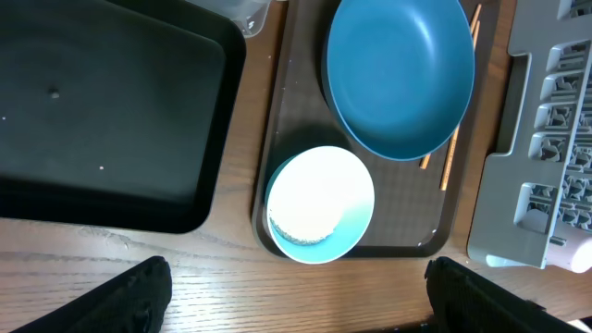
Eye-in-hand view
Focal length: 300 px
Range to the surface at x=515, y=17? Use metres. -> 0.441 m.
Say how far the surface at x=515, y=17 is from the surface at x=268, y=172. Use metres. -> 0.439 m.
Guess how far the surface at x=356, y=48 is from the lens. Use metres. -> 0.338 m.
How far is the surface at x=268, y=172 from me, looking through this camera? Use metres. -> 0.317 m.
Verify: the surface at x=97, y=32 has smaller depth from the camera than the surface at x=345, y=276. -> Yes.
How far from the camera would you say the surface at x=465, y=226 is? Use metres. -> 0.462 m.
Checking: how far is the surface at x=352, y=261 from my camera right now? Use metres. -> 0.383 m.
